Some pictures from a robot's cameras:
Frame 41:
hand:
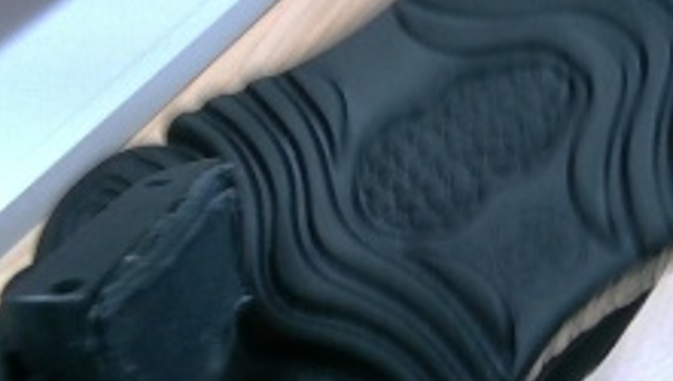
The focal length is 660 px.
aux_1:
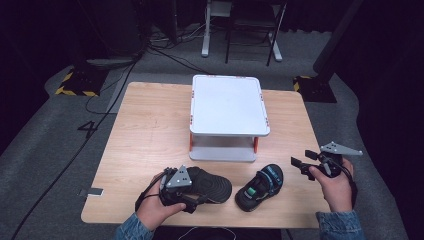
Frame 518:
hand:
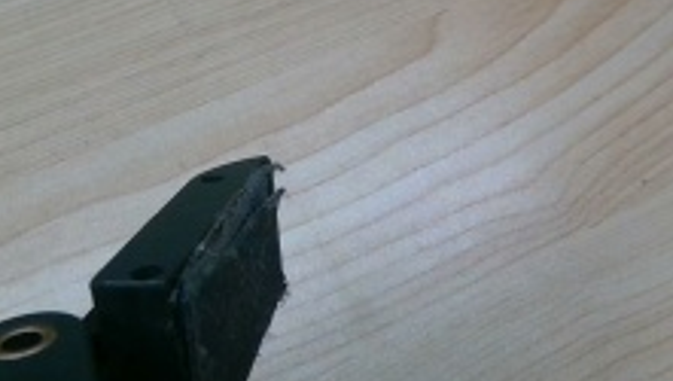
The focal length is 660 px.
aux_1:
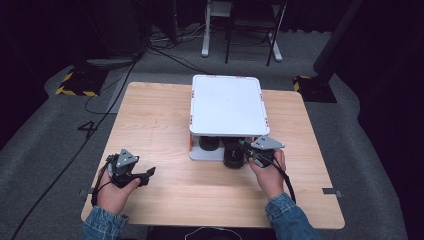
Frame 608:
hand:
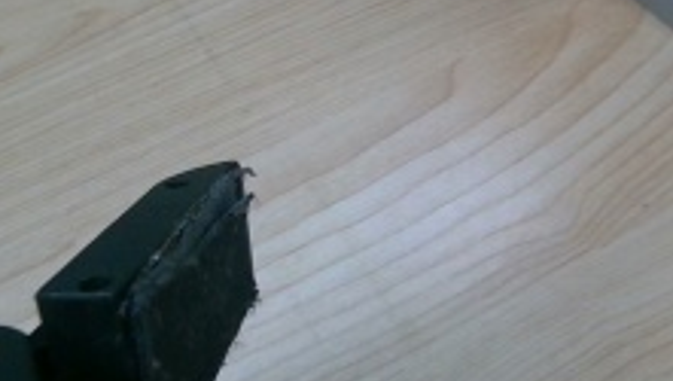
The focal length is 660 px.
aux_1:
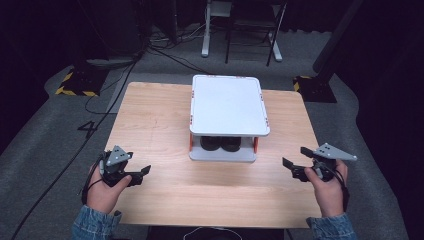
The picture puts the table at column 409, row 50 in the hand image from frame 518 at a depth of twenty centimetres.
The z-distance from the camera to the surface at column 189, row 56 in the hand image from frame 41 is twenty-two centimetres.
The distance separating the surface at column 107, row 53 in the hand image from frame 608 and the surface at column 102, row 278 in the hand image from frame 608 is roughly nineteen centimetres.
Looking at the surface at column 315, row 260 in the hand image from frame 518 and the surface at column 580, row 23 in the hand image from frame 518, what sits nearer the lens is the surface at column 315, row 260 in the hand image from frame 518.
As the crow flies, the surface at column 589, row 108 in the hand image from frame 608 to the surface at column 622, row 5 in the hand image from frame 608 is six centimetres.
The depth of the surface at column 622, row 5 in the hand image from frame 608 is twenty-four centimetres.
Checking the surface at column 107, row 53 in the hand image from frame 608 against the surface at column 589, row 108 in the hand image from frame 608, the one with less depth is the surface at column 589, row 108 in the hand image from frame 608.
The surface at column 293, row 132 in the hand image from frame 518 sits nineteen centimetres from the camera.
